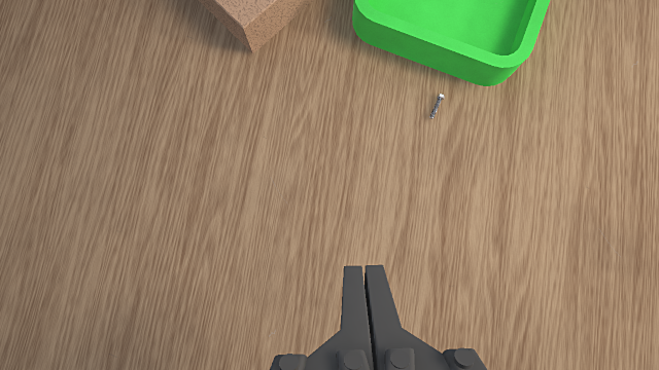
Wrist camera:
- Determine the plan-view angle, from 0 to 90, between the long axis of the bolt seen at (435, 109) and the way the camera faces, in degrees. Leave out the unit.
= 26
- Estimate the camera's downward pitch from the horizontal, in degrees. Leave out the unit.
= 80
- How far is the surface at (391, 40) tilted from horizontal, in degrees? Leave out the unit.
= 90
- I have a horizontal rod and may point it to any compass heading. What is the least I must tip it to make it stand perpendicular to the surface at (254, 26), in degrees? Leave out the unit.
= 1
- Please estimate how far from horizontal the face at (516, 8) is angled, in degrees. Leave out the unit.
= 0
